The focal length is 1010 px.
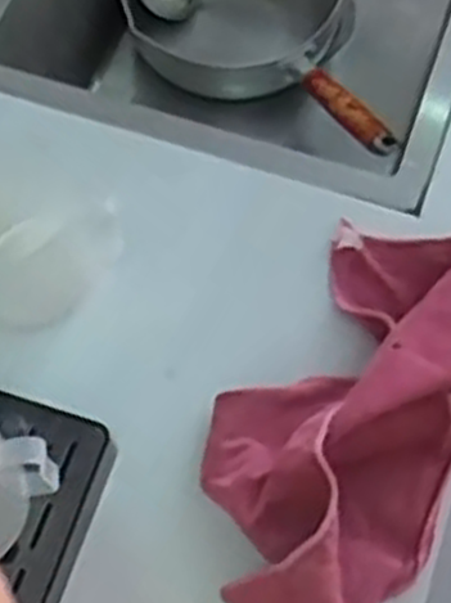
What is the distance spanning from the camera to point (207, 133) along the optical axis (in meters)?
0.779

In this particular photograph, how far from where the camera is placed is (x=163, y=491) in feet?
2.332

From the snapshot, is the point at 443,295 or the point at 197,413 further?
the point at 197,413

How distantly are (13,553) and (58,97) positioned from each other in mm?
354

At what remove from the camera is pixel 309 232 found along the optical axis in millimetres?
752

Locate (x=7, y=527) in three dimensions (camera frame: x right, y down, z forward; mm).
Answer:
(-131, 135, 618)

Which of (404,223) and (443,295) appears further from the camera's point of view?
(404,223)

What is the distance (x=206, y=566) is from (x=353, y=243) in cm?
24.5

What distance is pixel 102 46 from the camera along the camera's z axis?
3.250 feet

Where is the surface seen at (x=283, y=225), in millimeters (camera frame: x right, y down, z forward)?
(43, -57, 749)

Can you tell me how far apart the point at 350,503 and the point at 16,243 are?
0.927 ft

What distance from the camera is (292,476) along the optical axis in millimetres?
593

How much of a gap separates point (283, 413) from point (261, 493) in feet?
0.204

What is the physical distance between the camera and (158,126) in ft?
2.571

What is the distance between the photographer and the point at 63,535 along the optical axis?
632mm

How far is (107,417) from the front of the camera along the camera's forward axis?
28.04 inches

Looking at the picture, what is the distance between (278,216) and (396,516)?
23.3 cm

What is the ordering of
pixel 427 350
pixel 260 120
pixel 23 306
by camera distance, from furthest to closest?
pixel 260 120 → pixel 23 306 → pixel 427 350

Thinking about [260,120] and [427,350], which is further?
[260,120]

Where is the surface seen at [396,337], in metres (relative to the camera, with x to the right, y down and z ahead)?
(0.106, 0.022, 0.625)

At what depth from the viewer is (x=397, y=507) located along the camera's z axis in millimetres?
649

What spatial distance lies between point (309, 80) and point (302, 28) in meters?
0.188

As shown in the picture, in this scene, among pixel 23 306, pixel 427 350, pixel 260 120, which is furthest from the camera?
pixel 260 120
